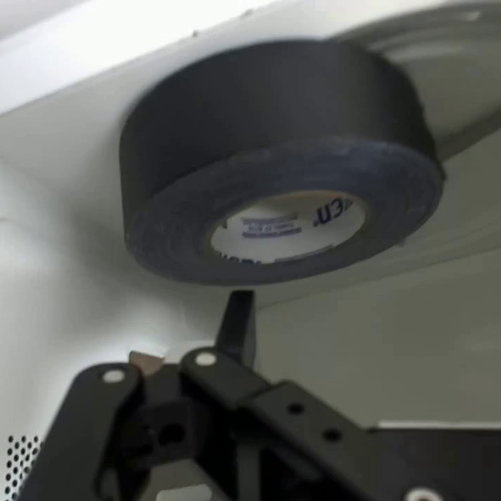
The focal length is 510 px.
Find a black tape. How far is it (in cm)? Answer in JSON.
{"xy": [282, 163], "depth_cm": 19.6}
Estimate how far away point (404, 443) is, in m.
0.089
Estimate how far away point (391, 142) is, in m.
0.199
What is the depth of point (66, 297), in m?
0.273
